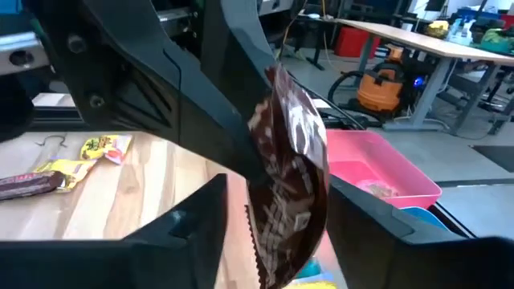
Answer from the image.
<question>Given the fingertips' 40 inches straight-line range, does the yellow packet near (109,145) lie in range?</question>
<answer>Yes.</answer>
<question>Where the yellow packet is the reference, is the dark brown candy bar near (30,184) right or left of it in the photo?</question>
<answer>Left.</answer>
